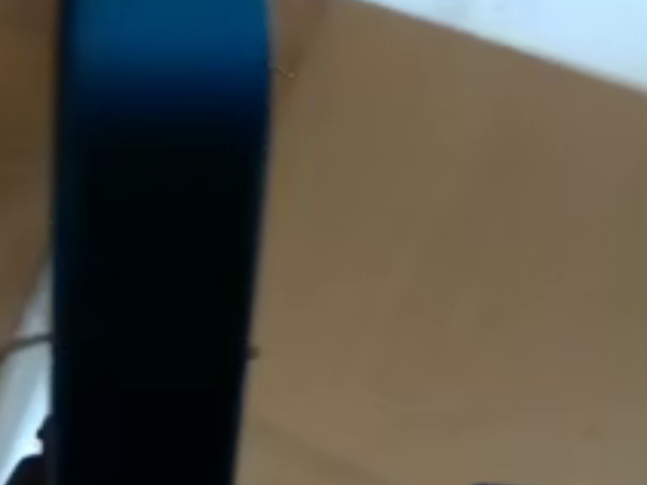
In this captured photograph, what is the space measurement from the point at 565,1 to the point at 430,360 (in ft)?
1.21

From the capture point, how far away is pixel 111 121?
51 millimetres

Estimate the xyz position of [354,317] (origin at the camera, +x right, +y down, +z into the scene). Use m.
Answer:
(0.024, 0.069, 0.975)

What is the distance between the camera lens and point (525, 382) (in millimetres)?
946

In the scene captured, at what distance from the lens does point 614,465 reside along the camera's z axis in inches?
36.69

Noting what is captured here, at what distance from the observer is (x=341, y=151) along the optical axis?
3.202ft

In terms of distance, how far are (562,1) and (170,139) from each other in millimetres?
720

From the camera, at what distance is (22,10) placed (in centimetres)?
40.2

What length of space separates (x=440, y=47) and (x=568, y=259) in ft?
0.73

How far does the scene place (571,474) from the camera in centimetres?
93.9

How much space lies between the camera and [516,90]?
0.95 m

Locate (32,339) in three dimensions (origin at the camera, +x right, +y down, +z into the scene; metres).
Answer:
(-0.163, 0.054, 0.544)

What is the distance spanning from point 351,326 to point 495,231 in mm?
158

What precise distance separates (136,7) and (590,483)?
93.7cm

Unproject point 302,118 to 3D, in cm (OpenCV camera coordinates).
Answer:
(-2.4, -12.2, 98.5)

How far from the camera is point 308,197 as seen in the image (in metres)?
0.98

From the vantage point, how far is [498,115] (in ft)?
3.11
